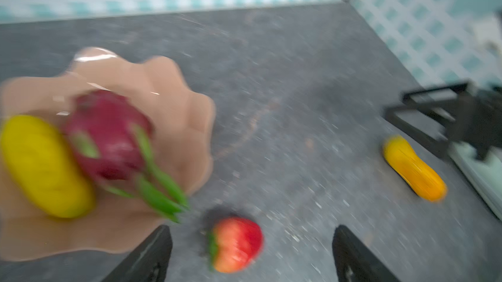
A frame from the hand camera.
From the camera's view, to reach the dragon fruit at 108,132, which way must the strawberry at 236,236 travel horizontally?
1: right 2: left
2
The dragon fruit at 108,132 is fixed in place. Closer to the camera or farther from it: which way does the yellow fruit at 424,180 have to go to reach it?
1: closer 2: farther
1
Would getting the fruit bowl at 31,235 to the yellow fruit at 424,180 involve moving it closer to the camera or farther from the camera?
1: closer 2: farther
2
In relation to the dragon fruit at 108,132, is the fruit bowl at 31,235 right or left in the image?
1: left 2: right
1
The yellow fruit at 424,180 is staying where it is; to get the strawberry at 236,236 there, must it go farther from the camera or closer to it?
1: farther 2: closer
1
